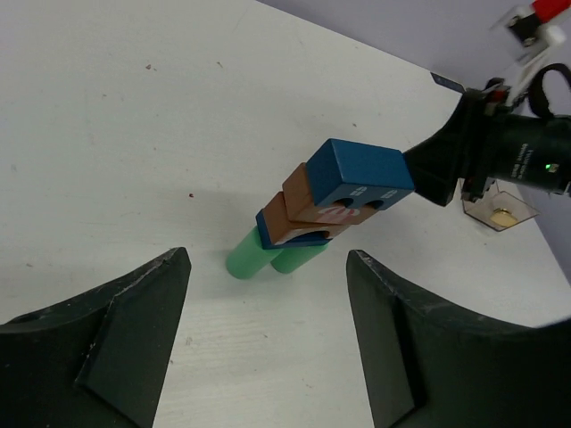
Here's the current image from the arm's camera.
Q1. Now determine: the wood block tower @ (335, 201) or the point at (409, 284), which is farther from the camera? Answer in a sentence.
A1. Depth comparison of the wood block tower @ (335, 201) and the point at (409, 284): the farther is the wood block tower @ (335, 201).

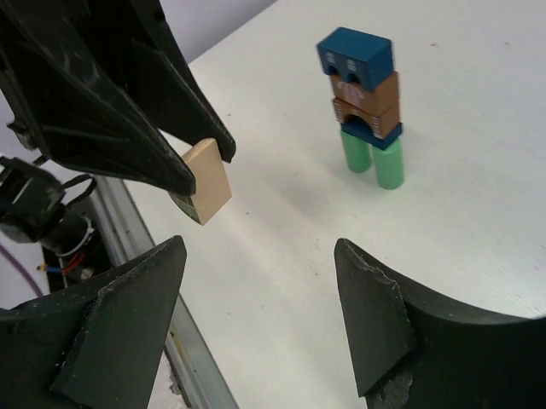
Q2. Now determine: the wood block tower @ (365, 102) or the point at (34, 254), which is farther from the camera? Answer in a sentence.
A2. Depth comparison of the wood block tower @ (365, 102) and the point at (34, 254): the farther is the point at (34, 254).

